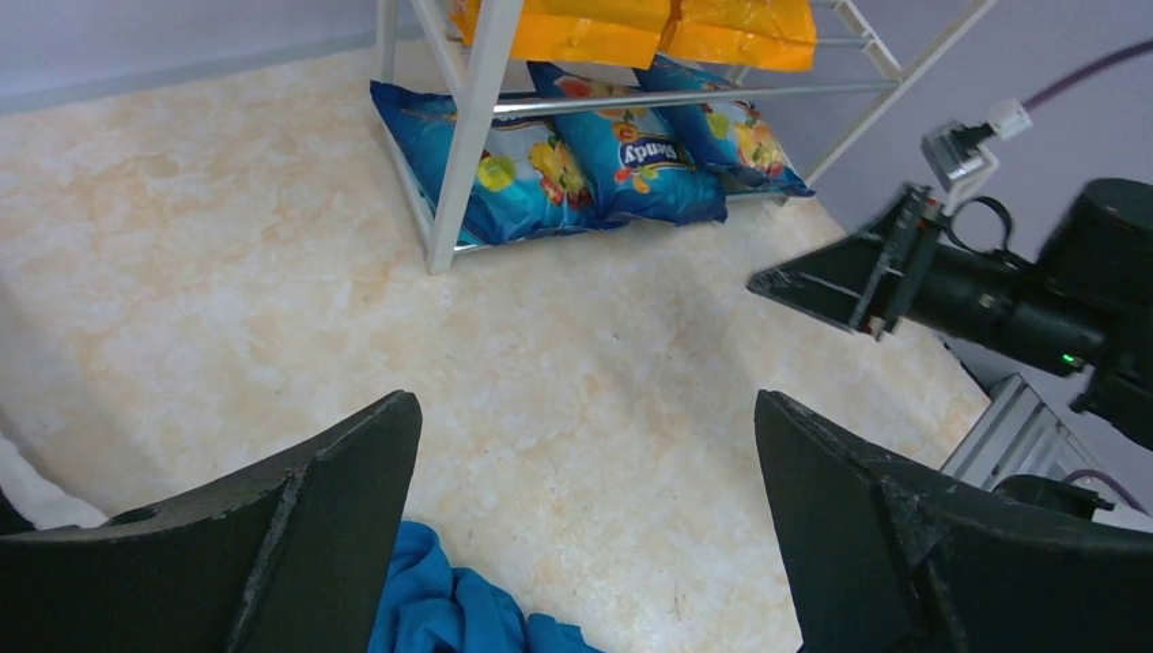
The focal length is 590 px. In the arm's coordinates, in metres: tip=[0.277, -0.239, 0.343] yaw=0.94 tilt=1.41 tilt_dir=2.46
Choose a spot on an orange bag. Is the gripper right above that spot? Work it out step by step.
Orange bag: pixel (751, 33)
Going straight down, the gripper lands at: (447, 568)
Gap right in the image ≈ 0.154 m
Gap up in the image ≈ 0.350 m
Image right, in the arm's axes = (cos(yaw), sin(yaw)) = (cos(0.94), sin(0.94)) = (0.590, 0.808)
Image up, in the arm's axes = (-sin(yaw), cos(yaw)) = (-0.808, 0.590)
Move = gap right × image right + gap up × image up = 0.154 × (0.590, 0.808) + 0.350 × (-0.808, 0.590) = (-0.192, 0.331) m
Target = tip + move = (0.277, -0.239) + (-0.192, 0.331) = (0.085, 0.092) m
Distance to move = √((-0.192)² + 0.331²) = 0.383 m
Lined up (within 0.02 m)? 0.383 ≥ 0.02, so no
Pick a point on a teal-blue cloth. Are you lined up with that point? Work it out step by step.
Teal-blue cloth: pixel (446, 612)
Going straight down, the gripper lands at: (447, 568)
Gap right in the image ≈ 0.000 m
Gap up in the image ≈ -0.029 m
Image right, in the arm's axes = (cos(yaw), sin(yaw)) = (cos(0.94), sin(0.94)) = (0.590, 0.808)
Image up, in the arm's axes = (-sin(yaw), cos(yaw)) = (-0.808, 0.590)
Move = gap right × image right + gap up × image up = 0.000 × (0.590, 0.808) + (-0.029) × (-0.808, 0.590) = (0.023, -0.017) m
Target = tip + move = (0.277, -0.239) + (0.023, -0.017) = (0.300, -0.256) m
Distance to move = √(0.023² + (-0.017)²) = 0.029 m
Lined up (within 0.02 m)? 0.029 ≥ 0.02, so no
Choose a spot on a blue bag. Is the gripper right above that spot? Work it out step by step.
Blue bag: pixel (650, 184)
Going straight down, the gripper lands at: (447, 568)
Gap right in the image ≈ 0.137 m
Gap up in the image ≈ 0.331 m
Image right, in the arm's axes = (cos(yaw), sin(yaw)) = (cos(0.94), sin(0.94)) = (0.590, 0.808)
Image up, in the arm's axes = (-sin(yaw), cos(yaw)) = (-0.808, 0.590)
Move = gap right × image right + gap up × image up = 0.137 × (0.590, 0.808) + 0.331 × (-0.808, 0.590) = (-0.187, 0.306) m
Target = tip + move = (0.277, -0.239) + (-0.187, 0.306) = (0.090, 0.067) m
Distance to move = √((-0.187)² + 0.306²) = 0.359 m
Lined up (within 0.02 m)? 0.359 ≥ 0.02, so no
